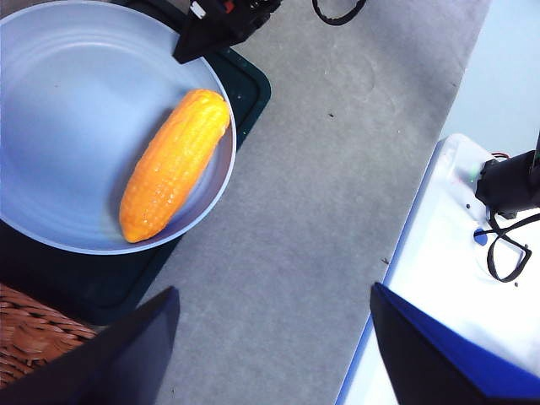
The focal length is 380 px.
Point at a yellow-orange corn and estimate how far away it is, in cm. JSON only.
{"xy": [173, 164], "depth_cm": 29.4}
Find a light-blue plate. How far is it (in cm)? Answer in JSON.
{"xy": [68, 101], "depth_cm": 31.7}
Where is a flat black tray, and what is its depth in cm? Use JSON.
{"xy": [85, 279], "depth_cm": 29.5}
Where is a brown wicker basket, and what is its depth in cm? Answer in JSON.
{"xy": [25, 338], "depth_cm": 24.4}
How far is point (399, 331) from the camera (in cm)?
9.8
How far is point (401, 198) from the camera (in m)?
0.421
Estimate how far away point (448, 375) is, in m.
0.076
